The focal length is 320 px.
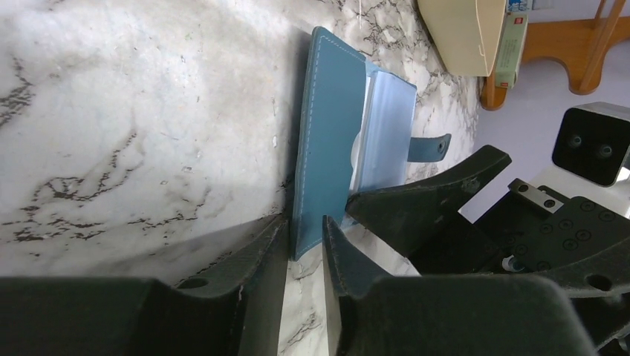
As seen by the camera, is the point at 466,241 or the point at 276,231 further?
the point at 466,241

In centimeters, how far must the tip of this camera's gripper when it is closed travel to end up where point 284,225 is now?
1.4

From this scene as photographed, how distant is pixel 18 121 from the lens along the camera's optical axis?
67 mm

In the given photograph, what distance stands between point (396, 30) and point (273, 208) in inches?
6.31

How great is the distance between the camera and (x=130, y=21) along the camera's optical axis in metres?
0.081

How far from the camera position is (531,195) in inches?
8.11

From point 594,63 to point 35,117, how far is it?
0.734m

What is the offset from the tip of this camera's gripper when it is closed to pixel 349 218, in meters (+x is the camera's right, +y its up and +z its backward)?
(0.028, -0.005, -0.059)

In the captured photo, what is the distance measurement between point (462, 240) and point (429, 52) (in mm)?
178

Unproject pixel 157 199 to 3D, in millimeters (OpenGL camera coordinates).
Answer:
(-48, -6, -97)

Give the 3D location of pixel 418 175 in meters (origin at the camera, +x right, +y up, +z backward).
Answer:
(0.107, 0.007, -0.341)

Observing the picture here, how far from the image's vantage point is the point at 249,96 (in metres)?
0.120

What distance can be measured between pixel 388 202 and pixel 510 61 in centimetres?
51.7

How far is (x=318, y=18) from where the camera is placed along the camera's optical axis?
5.77 inches

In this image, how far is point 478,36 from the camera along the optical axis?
254 mm

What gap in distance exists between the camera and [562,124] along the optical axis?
0.206 m

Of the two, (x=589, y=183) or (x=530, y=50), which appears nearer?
(x=589, y=183)

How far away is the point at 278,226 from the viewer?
0.126 meters

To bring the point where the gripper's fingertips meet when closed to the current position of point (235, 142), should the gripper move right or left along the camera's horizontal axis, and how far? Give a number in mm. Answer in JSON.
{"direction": "left", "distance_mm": 23}

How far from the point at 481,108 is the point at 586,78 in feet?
0.556

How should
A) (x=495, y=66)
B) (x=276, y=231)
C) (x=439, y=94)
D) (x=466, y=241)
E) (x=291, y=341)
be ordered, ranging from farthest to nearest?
(x=495, y=66)
(x=439, y=94)
(x=466, y=241)
(x=291, y=341)
(x=276, y=231)

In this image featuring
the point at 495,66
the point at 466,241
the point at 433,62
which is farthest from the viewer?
the point at 495,66

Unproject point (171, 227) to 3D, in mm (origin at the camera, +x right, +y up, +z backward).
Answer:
(-47, -15, -103)

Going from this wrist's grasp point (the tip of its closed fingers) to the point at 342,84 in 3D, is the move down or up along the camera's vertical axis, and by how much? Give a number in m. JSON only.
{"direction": "up", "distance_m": 0.067}

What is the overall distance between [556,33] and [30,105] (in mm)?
754

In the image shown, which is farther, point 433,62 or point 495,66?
point 495,66

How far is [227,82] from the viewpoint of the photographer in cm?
11.1
